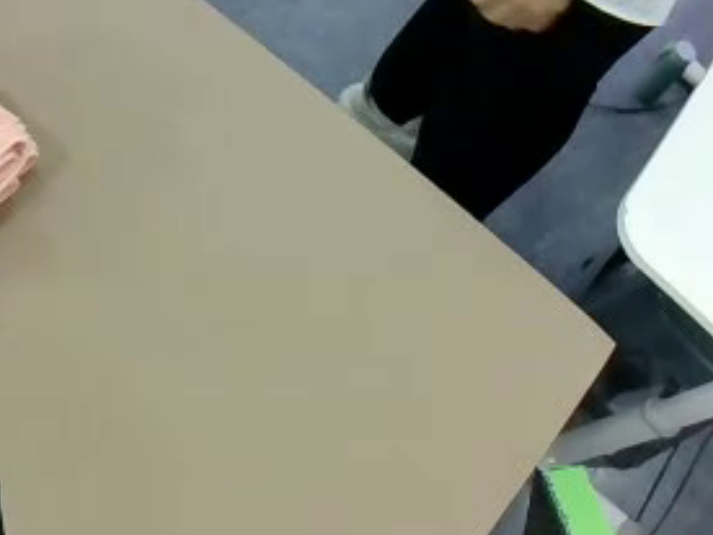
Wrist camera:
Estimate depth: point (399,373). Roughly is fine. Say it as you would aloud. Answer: Seventy-seven centimetres
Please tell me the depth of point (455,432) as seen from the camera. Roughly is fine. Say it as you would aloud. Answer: Seventy-six centimetres
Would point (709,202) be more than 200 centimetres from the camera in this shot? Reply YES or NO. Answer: NO
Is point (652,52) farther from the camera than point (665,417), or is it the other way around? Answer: Point (652,52)
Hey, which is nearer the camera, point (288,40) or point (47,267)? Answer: Point (47,267)
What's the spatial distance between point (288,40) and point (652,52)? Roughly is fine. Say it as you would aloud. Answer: Eighty-eight centimetres
